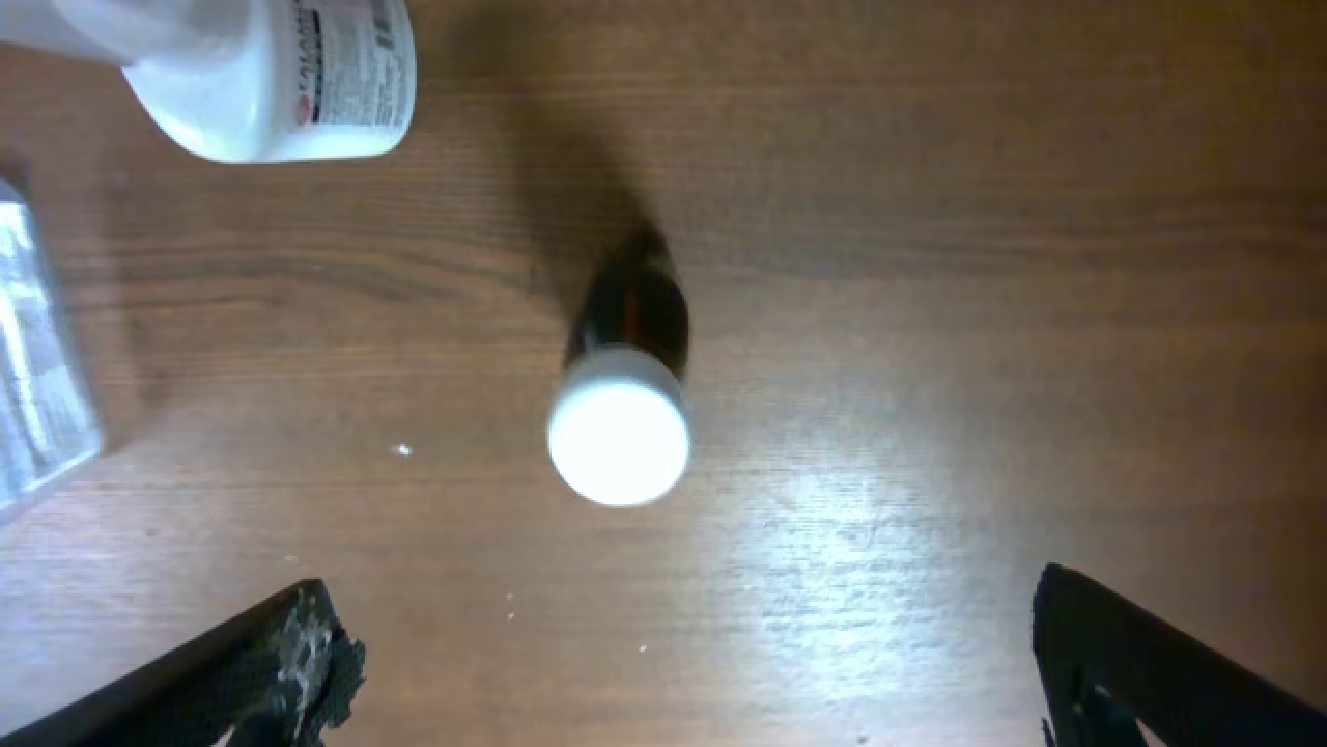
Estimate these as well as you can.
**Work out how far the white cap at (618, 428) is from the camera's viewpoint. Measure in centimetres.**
13.6

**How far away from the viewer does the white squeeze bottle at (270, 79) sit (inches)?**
5.2

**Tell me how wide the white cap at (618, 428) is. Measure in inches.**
1.1

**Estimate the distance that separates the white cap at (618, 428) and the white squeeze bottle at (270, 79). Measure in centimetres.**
9.8

